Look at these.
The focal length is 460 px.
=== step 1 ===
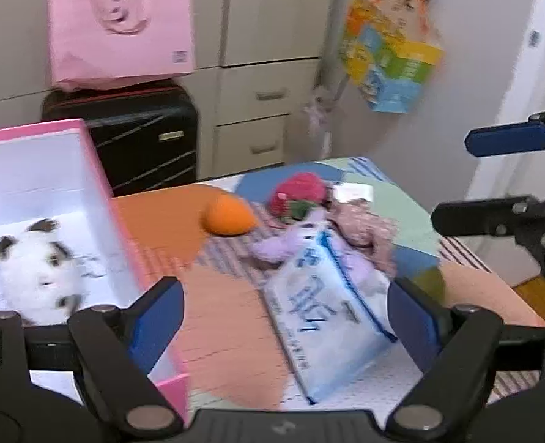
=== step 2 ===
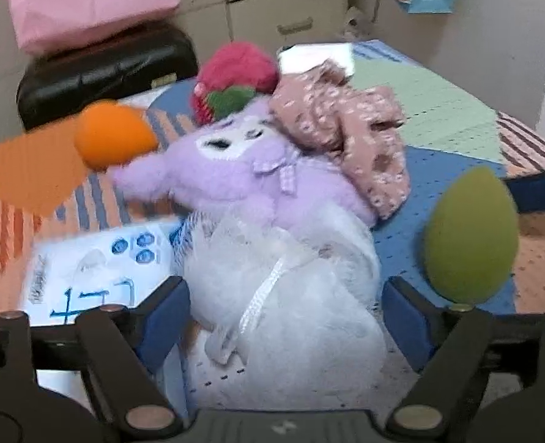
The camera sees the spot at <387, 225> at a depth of 21.7 centimetres.
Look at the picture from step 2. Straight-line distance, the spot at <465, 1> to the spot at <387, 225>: 74.1 centimetres.
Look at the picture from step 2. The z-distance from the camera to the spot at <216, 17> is 100.0 centimetres.
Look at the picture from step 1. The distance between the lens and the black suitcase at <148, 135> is 95.1 centimetres.
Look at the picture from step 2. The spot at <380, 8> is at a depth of 101.6 centimetres.
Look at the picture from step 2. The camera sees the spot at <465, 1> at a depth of 74.3 centimetres.
